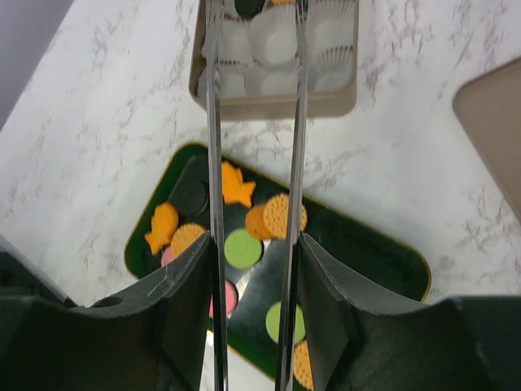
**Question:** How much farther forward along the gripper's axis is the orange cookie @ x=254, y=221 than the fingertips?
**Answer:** Estimated 5.0 inches.

